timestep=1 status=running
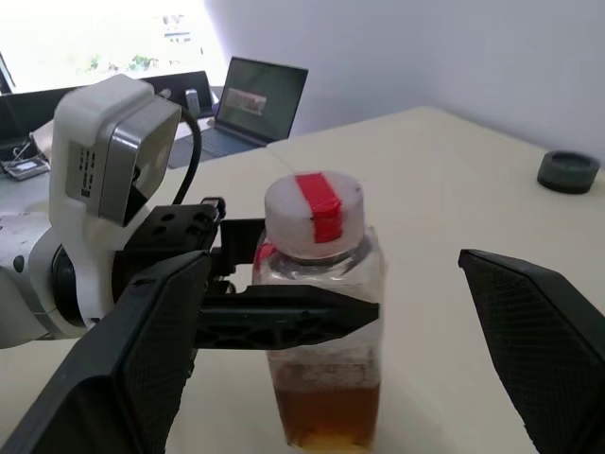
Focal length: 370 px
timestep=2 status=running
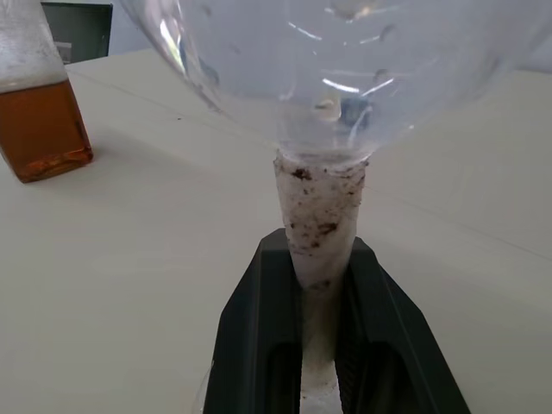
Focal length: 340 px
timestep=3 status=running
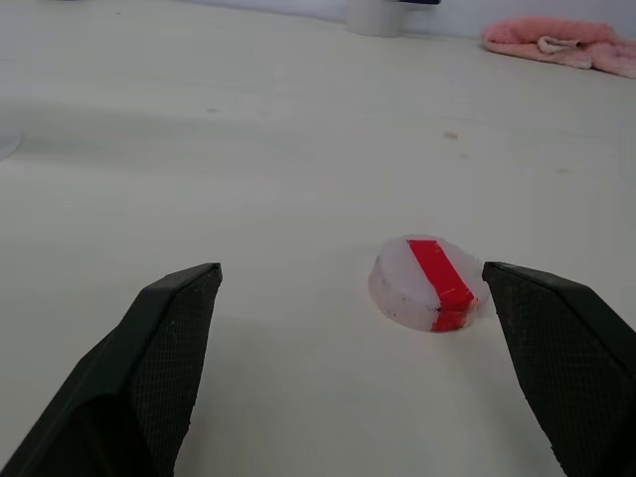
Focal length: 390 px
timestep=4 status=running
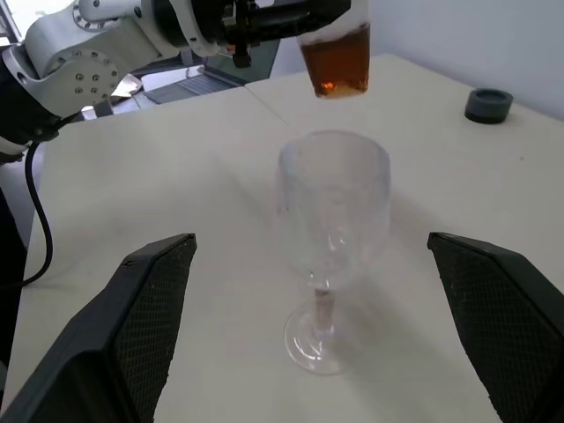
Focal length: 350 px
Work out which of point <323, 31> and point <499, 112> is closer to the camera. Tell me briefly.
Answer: The nearer one is point <323, 31>.
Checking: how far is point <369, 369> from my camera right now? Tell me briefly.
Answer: Looks like 27.6 cm.
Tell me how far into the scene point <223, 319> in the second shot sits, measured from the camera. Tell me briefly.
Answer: Somewhere near 6.1 cm.
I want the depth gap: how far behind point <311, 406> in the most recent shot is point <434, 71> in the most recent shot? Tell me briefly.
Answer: Point <434, 71> in the most recent shot sits 51.0 cm further back.
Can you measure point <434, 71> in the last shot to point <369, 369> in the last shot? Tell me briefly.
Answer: About 71.3 cm, straight-line.
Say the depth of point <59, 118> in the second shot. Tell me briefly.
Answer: It's 22.9 cm away.
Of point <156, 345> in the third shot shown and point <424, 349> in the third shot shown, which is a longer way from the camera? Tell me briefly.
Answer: Point <424, 349> in the third shot shown.
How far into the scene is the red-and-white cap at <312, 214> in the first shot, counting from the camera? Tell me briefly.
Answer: It's roughly 12.1 cm from the lens.
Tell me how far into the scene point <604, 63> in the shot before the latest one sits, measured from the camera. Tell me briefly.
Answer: Roughly 51.8 cm from the viewpoint.
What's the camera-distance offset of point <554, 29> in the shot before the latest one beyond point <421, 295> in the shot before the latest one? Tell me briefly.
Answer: Around 39.1 cm, I think.
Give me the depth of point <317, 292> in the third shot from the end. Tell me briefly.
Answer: Maybe 6.8 cm.
